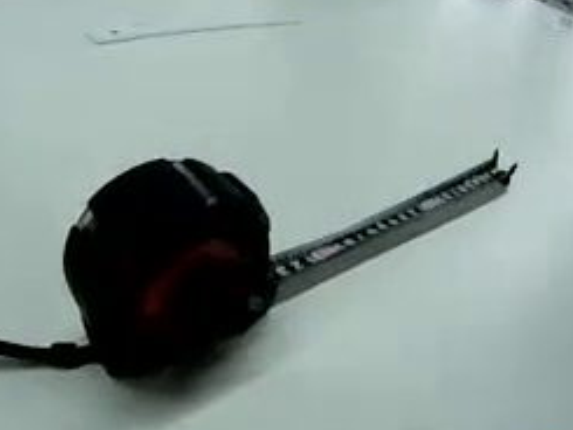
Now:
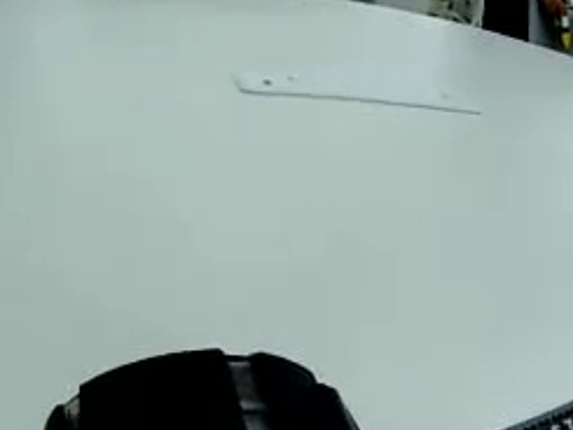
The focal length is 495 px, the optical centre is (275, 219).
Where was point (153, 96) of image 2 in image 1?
[22, 62]
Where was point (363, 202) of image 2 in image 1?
[214, 102]
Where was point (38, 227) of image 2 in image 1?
out of view
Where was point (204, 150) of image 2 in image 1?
[79, 92]
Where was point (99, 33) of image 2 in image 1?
out of view
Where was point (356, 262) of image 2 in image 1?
[220, 143]
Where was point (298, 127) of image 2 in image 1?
[148, 60]
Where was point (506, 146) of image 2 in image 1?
[325, 43]
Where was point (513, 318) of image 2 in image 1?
[350, 158]
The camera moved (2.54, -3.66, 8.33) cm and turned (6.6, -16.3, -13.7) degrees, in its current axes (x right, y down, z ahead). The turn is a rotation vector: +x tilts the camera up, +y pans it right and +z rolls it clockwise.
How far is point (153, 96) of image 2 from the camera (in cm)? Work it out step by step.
Match in image 1: (22, 62)
Lens distortion: too large to triangulate
Depth ≈ 42.8 cm
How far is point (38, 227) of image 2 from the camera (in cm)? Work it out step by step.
Match in image 1: out of view, so can't triangulate
Depth ≈ 26.2 cm
